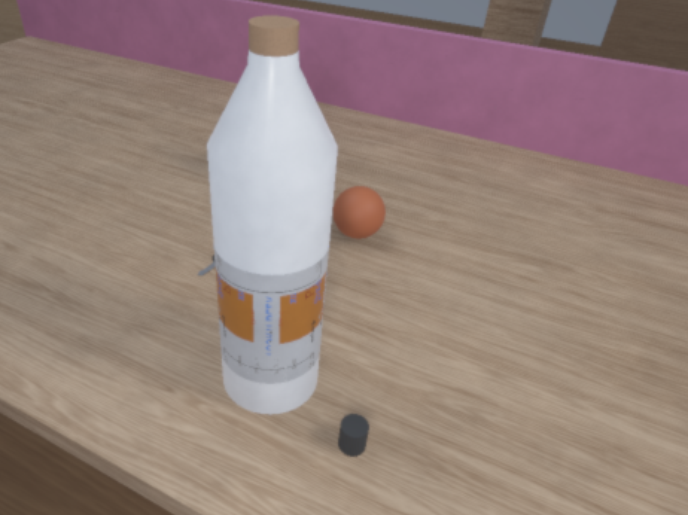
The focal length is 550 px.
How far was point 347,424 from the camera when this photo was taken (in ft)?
1.438

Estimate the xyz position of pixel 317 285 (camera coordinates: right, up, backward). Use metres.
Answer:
(-0.020, -0.021, -0.411)

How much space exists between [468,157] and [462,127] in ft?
0.304

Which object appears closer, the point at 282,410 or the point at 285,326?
the point at 285,326

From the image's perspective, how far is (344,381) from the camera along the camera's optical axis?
1.667ft

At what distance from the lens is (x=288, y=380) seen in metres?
0.449

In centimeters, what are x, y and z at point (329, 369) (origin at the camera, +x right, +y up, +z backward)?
(-1.4, -10.7, -51.8)

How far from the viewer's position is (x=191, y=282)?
1.977 ft

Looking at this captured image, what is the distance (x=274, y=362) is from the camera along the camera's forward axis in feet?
1.417

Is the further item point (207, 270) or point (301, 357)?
point (207, 270)

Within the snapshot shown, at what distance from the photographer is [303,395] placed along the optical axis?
0.475 m

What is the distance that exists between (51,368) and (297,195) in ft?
1.027

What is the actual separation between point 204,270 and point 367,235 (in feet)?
0.665

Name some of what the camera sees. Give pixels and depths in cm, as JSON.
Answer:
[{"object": "bottle", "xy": [271, 224], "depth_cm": 35.4}, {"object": "cap", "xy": [353, 435], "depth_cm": 43.1}, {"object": "ball", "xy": [359, 212], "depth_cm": 65.7}]

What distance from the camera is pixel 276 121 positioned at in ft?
1.078

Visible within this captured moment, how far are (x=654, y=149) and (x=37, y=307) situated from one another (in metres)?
0.895

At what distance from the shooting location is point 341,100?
1054mm
